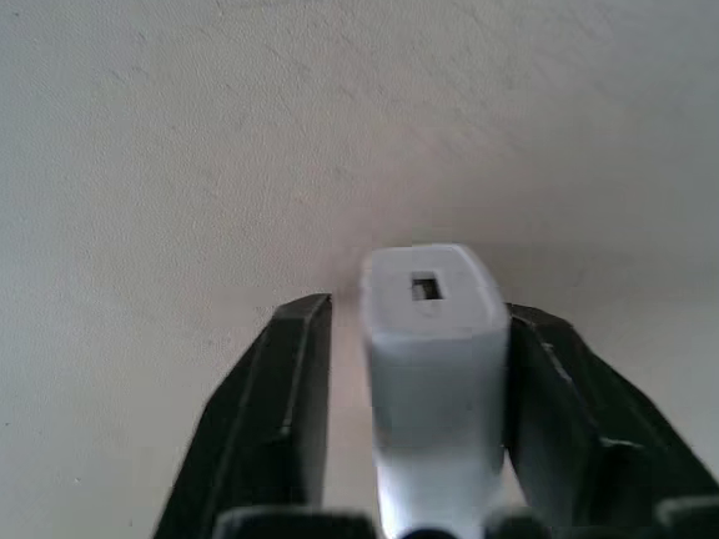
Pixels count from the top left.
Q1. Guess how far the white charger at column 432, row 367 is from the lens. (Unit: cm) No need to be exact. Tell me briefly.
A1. The white charger at column 432, row 367 appears at a camera distance of 8 cm.

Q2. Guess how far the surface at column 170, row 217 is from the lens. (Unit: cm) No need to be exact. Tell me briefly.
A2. The surface at column 170, row 217 appears at a camera distance of 11 cm.

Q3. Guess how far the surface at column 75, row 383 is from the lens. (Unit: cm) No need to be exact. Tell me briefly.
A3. The surface at column 75, row 383 appears at a camera distance of 13 cm.

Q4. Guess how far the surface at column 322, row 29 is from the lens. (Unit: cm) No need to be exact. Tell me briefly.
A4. The surface at column 322, row 29 appears at a camera distance of 9 cm.

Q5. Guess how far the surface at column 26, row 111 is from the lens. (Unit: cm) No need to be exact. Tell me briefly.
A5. The surface at column 26, row 111 appears at a camera distance of 10 cm.

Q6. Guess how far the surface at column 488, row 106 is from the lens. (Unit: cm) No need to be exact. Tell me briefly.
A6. The surface at column 488, row 106 appears at a camera distance of 9 cm.

